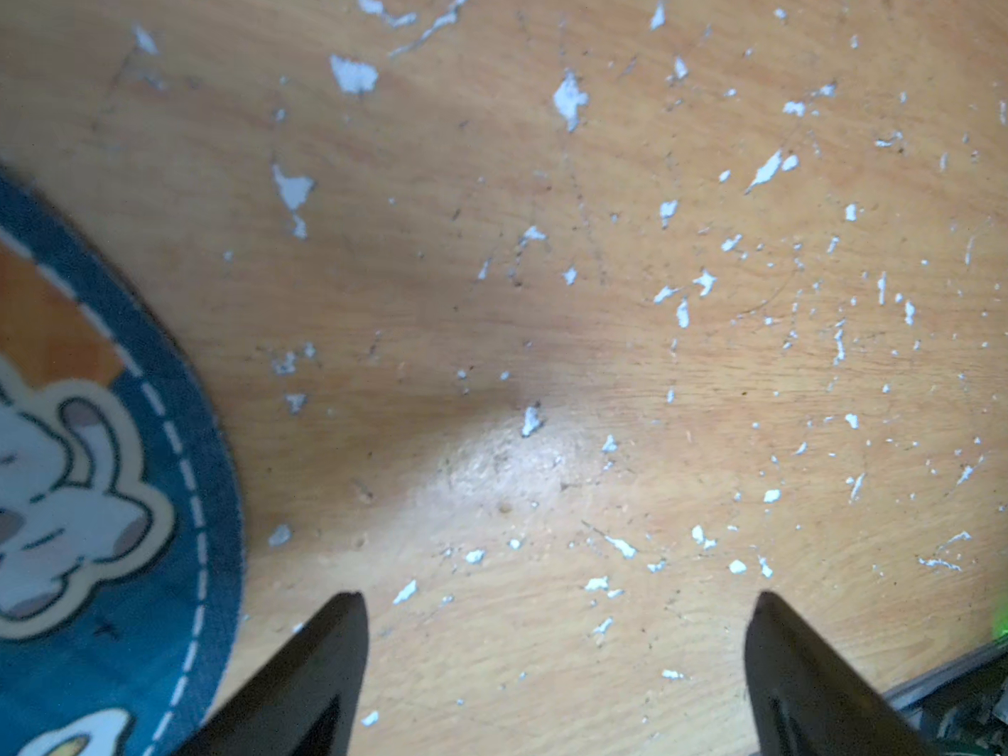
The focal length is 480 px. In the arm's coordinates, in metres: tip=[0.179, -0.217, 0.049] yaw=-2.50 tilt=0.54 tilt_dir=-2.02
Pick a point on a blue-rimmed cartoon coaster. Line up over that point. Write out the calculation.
Blue-rimmed cartoon coaster: at (48, 556)
Going straight down, the gripper lands at: (466, 509)
Offset right in the image ≈ -0.083 m
Offset up in the image ≈ 0.013 m, after correcting for the viewing angle (in raw pixels, the point is below the landing spot)
Image right, in the arm's axes = (cos(yaw), sin(yaw)) = (cos(-2.50), sin(-2.50)) = (-0.801, -0.598)
Image up, in the arm's axes = (-sin(yaw), cos(yaw)) = (0.598, -0.801)
Move = offset right × image right + offset up × image up = -0.083 × (-0.801, -0.598) + 0.013 × (0.598, -0.801) = (0.074, 0.039) m
Goal = tip + move = (0.179, -0.217) + (0.074, 0.039) = (0.253, -0.178) m
Distance to move = √(0.074² + 0.039²) = 0.084 m
Lined up to begin with (within 0.02 m)? 0.084 ≥ 0.02, so no
